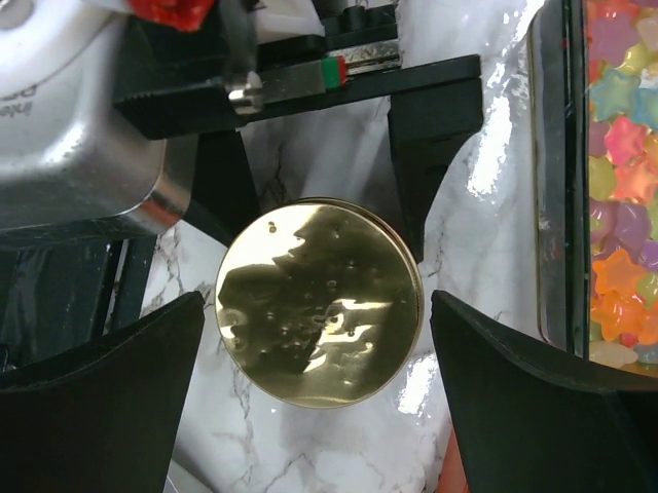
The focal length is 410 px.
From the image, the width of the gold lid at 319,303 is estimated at 8.2 cm.
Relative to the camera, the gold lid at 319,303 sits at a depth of 15.5 cm.
